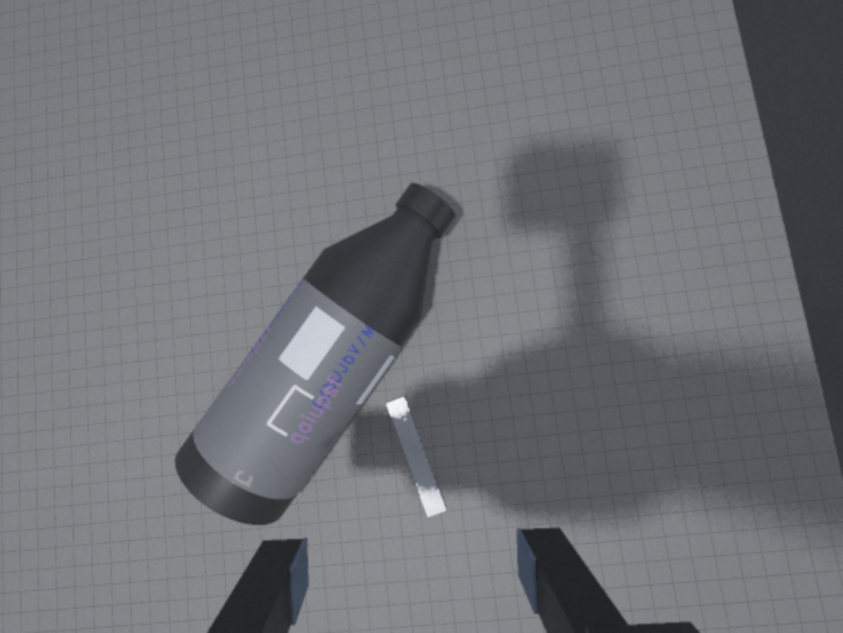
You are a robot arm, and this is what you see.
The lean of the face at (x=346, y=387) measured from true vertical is 40°.
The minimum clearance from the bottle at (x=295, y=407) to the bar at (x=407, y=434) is 18 mm.
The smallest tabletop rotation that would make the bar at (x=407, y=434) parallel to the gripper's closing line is 71°.
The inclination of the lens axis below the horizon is 83°.
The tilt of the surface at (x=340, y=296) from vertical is 87°.
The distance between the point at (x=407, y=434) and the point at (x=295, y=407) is 75 mm.
